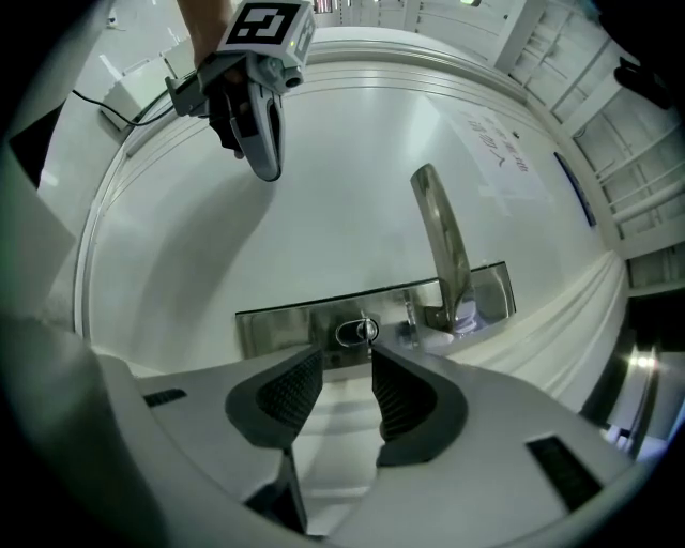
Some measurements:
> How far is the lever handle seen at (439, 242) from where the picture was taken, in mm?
106 millimeters
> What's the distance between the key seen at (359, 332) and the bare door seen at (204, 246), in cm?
21.8 centimeters
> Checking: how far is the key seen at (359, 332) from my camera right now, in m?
0.144 meters
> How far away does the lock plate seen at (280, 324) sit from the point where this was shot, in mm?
150 millimeters
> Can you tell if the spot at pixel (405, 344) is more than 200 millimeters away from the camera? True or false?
false
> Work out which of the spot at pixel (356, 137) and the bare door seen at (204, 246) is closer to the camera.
the bare door seen at (204, 246)
